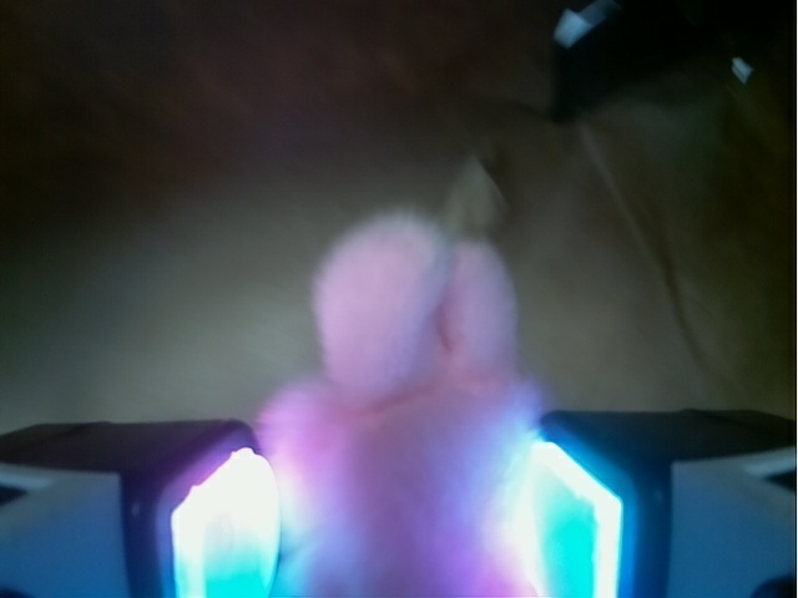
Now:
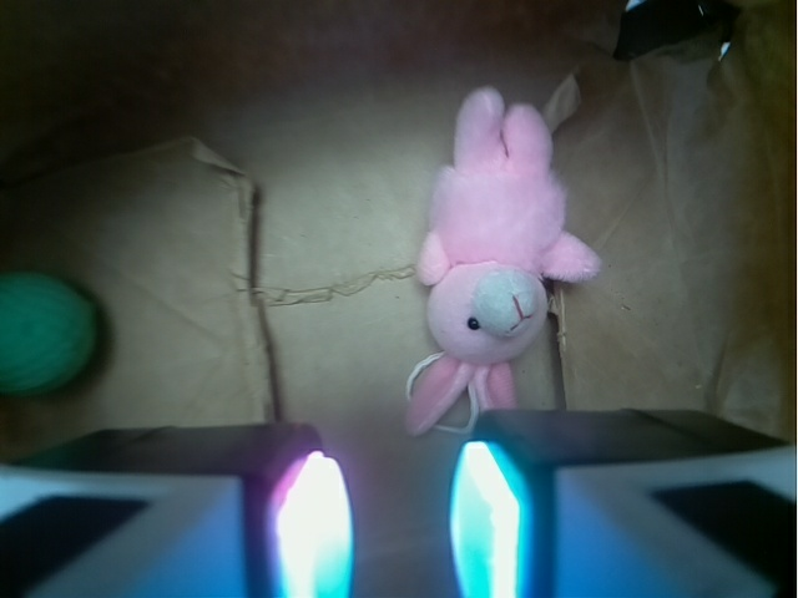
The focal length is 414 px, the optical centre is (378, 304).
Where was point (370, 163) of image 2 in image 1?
[174, 349]
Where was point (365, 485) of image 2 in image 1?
out of view
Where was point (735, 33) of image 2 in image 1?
[755, 37]
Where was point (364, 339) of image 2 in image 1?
out of view
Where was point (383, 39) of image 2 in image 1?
[158, 141]
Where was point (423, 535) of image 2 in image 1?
out of view
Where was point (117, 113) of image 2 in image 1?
out of view
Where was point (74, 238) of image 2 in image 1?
out of view
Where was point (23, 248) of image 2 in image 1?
out of view
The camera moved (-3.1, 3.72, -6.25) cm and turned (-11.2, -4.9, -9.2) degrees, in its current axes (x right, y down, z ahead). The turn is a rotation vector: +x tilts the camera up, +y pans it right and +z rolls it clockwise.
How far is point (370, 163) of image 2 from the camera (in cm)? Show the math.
Same point in image 1: (174, 349)
Lens distortion: small
Without the rotation = (174, 349) rotated by (11.2, 4.9, 9.2) degrees = (217, 239)
Shift in x = 217 - 370 = -153 px
Pixels from centre = 217 - 378 = -161 px
Depth = (focal length * move right - pixels from centre * move ahead) / shift = (414 * (-3.1) - (-161) * (-6.25)) / (-153) = (-1283.4 - 1006.25) / (-153) = -2289.65 / (-153) = 15.0 cm
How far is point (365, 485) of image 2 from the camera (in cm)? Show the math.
Same point in image 1: out of view, so can't triangulate
Depth by eye ≈ 14.3 cm
